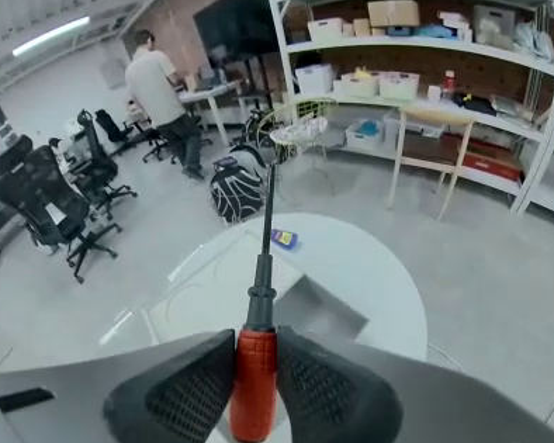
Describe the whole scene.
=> A gripper holds a tool with a red handle and a long dark shaft above a round white table in a workshop or office. Behind it are white shelves full of boxes and bins, several chairs, and a black and white bag on the floor. A person in a light shirt stands at a desk on the left side, near a large dark screen.
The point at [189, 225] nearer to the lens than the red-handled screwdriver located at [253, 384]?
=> No.
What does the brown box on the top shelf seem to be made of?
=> It seems to be made of cardboard.
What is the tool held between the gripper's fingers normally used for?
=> Turning screws
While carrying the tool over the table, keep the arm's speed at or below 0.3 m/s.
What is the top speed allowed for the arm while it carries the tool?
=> The arm may move at up to 0.3 m/s.
